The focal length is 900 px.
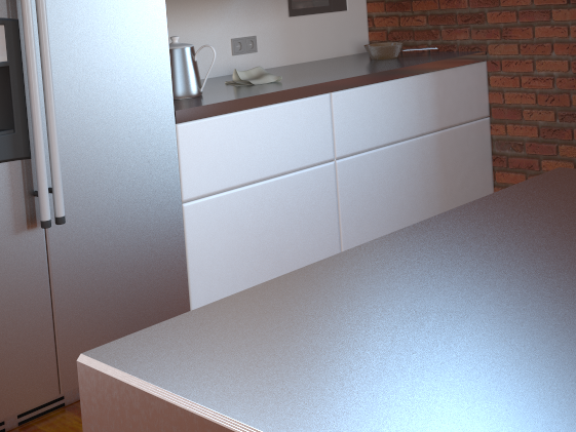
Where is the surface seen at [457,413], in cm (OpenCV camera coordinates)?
(14, 16, 80)

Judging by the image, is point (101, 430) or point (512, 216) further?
point (512, 216)

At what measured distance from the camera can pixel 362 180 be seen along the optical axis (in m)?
3.83

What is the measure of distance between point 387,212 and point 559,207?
2583 millimetres

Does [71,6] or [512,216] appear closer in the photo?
[512,216]

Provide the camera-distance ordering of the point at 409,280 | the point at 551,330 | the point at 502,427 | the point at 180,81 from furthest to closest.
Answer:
1. the point at 180,81
2. the point at 409,280
3. the point at 551,330
4. the point at 502,427

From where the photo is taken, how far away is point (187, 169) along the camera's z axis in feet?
10.2

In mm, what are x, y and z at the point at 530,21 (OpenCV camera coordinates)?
(1137, -911, 4225)

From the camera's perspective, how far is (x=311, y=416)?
0.80 m

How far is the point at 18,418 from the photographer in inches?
111

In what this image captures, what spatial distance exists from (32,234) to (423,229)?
5.49ft

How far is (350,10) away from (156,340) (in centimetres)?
399

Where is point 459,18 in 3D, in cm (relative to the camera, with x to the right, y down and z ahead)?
(86, -98, 447)

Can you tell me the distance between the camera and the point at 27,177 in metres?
2.66

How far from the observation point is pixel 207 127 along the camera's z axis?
10.4ft

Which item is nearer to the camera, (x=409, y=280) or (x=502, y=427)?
(x=502, y=427)

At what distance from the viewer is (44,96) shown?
2.61 meters

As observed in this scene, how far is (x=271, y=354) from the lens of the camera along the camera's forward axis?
931 millimetres

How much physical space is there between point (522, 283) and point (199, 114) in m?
2.16

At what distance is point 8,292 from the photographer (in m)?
2.67

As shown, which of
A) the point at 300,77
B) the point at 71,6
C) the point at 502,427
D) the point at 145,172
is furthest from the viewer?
the point at 300,77

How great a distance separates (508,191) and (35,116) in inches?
60.9

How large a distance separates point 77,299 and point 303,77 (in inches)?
57.9
